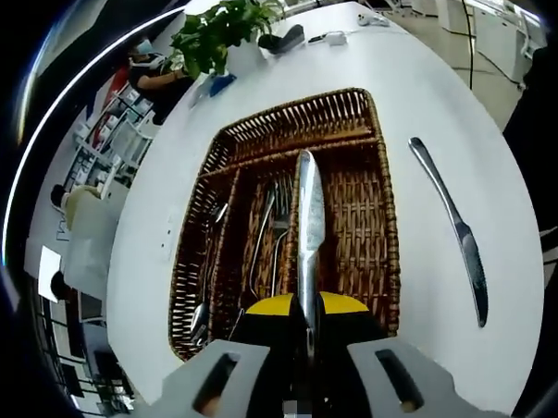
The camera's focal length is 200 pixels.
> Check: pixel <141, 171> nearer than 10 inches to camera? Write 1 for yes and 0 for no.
0
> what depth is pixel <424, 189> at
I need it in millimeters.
160 millimeters.
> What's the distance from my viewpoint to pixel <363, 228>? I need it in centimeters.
17.6 centimeters.
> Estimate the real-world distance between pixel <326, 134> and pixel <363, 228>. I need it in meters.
0.140 meters.
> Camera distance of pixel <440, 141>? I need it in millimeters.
166 millimeters.
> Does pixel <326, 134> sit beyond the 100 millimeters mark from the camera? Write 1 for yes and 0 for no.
1
